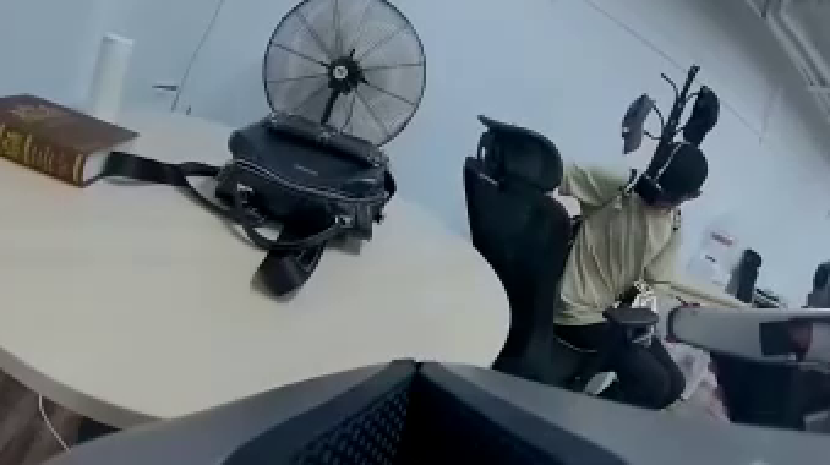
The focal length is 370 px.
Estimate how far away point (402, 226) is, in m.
0.745
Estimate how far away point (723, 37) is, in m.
2.377
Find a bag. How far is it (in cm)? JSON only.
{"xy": [304, 177], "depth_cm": 49.7}
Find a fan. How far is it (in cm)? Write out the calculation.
Pixel: (343, 59)
Edge pixels: (272, 35), (425, 86)
Apparent span = sqrt((425 - 272)**2 + (86 - 35)**2) = 161 px
Physical span ~ 74.4 cm
Depth = focal length * physical span / apparent span = 370 * 74.4 / 161 = 171.0 cm
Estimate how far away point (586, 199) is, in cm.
132.9
